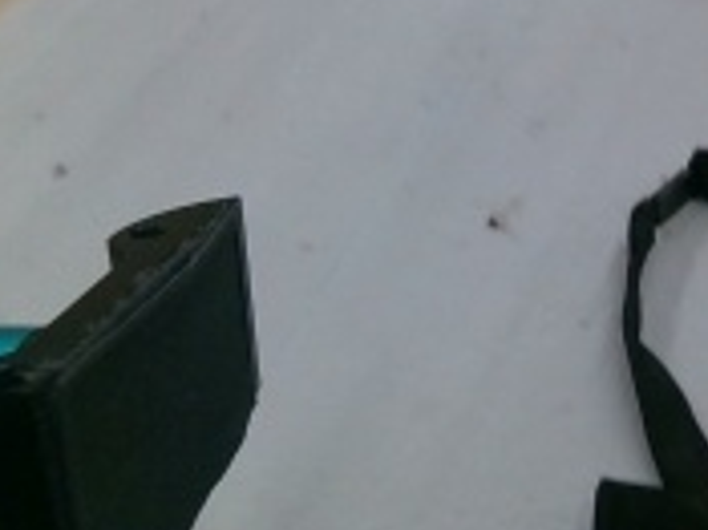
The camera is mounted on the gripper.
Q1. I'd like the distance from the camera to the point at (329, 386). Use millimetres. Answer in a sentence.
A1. The camera is separated from the point at (329, 386) by 244 millimetres.

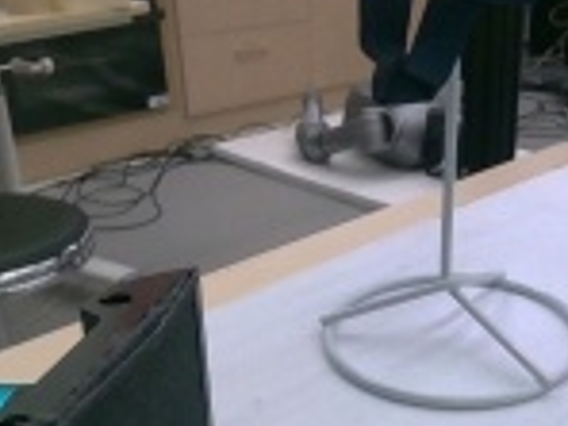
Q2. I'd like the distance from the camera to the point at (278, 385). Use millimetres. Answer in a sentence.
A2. The camera is separated from the point at (278, 385) by 397 millimetres.

